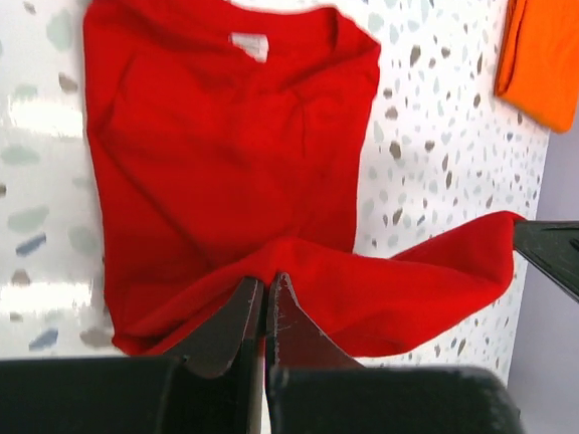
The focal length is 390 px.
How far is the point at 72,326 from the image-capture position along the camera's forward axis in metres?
0.239

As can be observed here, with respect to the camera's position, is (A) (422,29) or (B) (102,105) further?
(A) (422,29)

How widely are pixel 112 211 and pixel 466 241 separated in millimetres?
214

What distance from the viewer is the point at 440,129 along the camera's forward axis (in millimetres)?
451

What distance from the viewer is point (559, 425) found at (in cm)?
66.0

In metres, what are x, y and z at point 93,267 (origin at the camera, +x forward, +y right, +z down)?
(0.241, -0.121, 0.031)

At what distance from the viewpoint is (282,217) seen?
1.012 ft

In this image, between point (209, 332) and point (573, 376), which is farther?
point (573, 376)

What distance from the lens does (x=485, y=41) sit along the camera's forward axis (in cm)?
48.6

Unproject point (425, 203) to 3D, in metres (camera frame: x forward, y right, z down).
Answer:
(0.452, 0.157, -0.016)

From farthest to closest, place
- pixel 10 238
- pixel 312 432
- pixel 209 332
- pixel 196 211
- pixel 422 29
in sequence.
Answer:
pixel 422 29 → pixel 196 211 → pixel 10 238 → pixel 209 332 → pixel 312 432

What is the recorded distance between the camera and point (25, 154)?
0.695 ft

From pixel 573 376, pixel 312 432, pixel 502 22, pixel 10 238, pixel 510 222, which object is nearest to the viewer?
pixel 312 432

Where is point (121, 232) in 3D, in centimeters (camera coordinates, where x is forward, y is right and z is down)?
(24.2, -10.4, 1.0)

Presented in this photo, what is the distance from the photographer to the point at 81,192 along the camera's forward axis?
0.232 m

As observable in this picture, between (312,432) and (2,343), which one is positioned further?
(2,343)

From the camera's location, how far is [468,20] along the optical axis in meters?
0.458

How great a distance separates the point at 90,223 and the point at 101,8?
0.405 ft

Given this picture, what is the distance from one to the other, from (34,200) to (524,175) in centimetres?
64.6

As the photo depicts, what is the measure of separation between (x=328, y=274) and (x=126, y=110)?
0.156m

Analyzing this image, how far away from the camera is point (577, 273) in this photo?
0.758ft

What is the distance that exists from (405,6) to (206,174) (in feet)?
0.907

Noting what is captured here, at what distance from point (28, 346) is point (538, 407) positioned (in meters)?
0.787
